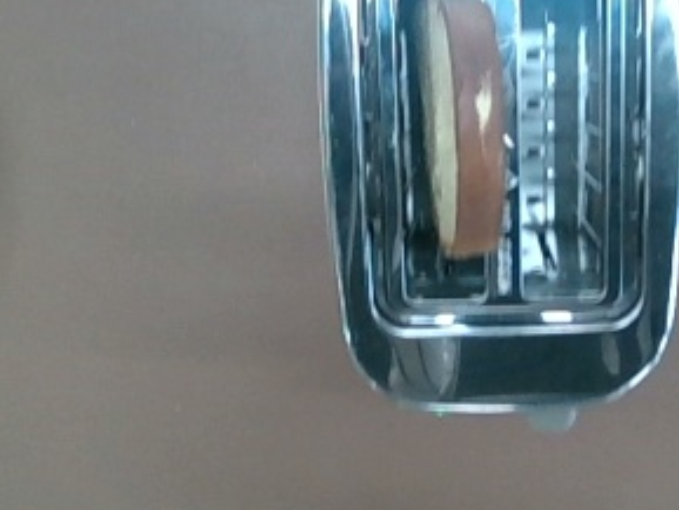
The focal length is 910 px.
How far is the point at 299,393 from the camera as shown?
0.612m

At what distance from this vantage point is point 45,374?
0.634 meters

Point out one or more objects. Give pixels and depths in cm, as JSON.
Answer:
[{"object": "toaster", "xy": [492, 360], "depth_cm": 40.2}]

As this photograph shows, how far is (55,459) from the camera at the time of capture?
0.647 m

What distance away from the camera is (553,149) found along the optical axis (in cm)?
38.9

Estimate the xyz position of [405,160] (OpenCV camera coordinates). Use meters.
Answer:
(0.029, -0.041, 0.393)

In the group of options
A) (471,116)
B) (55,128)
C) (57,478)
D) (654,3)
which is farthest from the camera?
(57,478)

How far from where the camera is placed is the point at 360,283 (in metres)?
0.402

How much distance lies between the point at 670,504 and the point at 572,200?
0.298 metres

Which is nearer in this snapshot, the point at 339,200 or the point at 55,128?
the point at 339,200

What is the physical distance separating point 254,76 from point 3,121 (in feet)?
0.543

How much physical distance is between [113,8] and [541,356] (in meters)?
0.349

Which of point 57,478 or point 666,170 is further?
point 57,478

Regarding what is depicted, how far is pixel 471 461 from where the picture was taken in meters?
0.606

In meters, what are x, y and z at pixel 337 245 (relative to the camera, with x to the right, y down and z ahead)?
(0.000, -0.004, 0.403)

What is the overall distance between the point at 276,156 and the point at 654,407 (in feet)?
0.967

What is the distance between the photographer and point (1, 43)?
0.591m

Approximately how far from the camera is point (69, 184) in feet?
1.982
